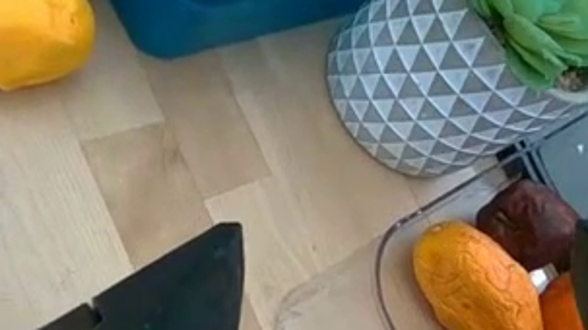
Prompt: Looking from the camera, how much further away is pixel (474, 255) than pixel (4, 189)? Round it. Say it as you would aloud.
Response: two inches

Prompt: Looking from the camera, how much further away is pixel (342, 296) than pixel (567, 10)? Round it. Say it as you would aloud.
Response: two inches

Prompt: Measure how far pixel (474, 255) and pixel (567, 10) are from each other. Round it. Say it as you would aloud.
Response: six inches

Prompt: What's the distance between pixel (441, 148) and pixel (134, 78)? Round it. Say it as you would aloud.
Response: seven inches

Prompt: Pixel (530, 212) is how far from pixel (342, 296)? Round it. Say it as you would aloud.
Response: five inches

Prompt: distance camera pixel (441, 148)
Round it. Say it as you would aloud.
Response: fifteen inches

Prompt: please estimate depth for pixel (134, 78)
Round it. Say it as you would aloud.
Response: fourteen inches

